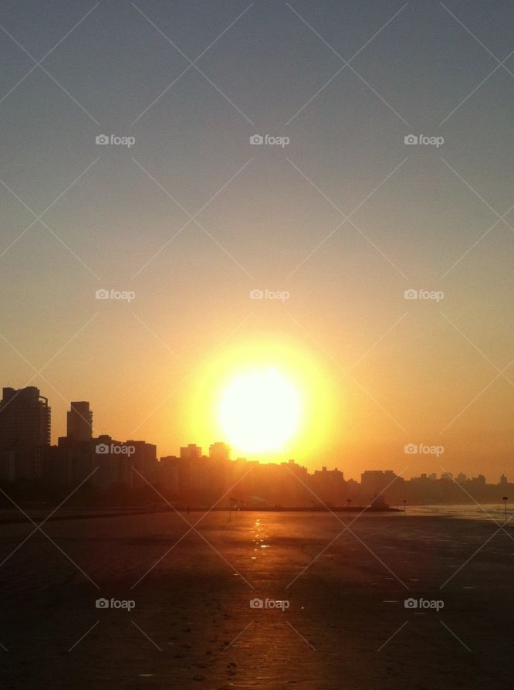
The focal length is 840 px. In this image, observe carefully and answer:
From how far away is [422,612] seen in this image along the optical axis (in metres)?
15.8

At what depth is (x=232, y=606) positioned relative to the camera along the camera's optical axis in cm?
1637

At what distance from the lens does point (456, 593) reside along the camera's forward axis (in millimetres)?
19222

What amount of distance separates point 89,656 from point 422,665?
445 cm

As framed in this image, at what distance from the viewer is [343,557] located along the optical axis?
30918 mm

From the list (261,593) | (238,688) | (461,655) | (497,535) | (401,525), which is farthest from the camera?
(401,525)

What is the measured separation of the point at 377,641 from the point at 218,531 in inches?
1641

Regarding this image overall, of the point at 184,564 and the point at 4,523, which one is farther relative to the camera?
the point at 4,523

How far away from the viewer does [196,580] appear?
21391mm

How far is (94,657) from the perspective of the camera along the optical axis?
10968 millimetres

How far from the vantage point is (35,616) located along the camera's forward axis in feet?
47.2

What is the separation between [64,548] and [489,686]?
2620 cm

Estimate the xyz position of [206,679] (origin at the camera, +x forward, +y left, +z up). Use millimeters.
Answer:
(9699, 601, -3977)

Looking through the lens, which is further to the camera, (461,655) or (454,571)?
(454,571)

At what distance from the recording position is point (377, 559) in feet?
98.2

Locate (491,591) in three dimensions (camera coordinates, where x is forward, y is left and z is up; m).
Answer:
(19.57, -5.57, -5.86)

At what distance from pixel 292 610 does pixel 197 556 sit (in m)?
14.9

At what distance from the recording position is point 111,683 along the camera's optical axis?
9.41m

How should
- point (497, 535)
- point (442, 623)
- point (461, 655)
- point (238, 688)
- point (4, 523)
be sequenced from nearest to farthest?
point (238, 688), point (461, 655), point (442, 623), point (497, 535), point (4, 523)

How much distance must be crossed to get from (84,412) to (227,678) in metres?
67.9

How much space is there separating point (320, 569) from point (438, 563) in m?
5.11

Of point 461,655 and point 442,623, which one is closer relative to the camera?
point 461,655

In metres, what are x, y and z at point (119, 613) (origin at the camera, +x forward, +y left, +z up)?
(15.05, 2.53, -4.92)
